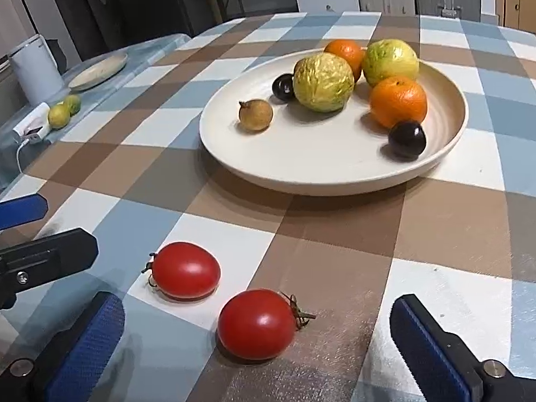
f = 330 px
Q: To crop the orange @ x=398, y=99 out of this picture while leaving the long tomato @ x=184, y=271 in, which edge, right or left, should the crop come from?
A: right
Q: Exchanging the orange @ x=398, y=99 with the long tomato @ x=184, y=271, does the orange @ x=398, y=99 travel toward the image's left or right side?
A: left
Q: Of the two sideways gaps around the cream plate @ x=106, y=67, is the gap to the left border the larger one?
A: no
